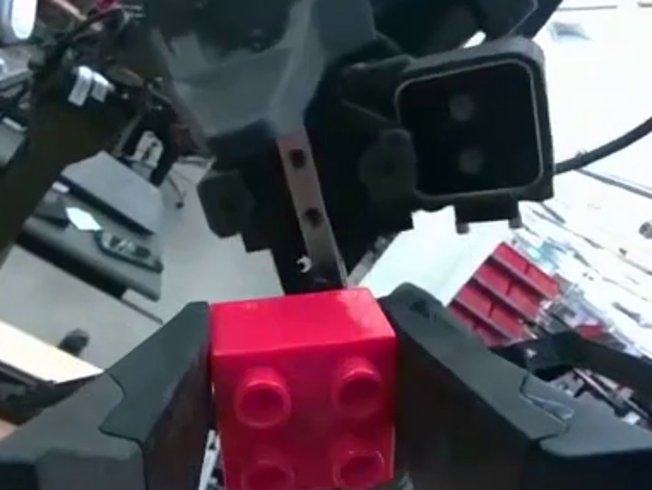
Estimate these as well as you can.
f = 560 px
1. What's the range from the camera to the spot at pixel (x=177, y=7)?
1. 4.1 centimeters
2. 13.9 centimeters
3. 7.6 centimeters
2
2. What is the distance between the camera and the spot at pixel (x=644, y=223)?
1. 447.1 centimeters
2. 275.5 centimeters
1
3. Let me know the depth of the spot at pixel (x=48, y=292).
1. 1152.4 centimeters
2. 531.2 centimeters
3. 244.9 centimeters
3
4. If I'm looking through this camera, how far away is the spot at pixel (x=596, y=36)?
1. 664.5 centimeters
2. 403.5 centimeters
2
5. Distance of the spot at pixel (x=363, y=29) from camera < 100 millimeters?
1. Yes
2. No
2
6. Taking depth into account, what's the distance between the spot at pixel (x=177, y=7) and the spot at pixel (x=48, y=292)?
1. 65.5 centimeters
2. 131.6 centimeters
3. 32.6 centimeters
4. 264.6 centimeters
4
